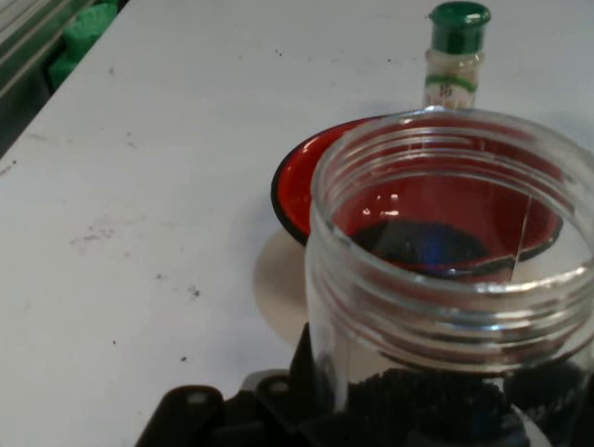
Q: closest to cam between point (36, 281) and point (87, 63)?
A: Point (36, 281).
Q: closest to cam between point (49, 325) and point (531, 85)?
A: Point (49, 325).
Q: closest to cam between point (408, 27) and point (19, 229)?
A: Point (19, 229).
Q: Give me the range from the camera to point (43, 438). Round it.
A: 32 centimeters.
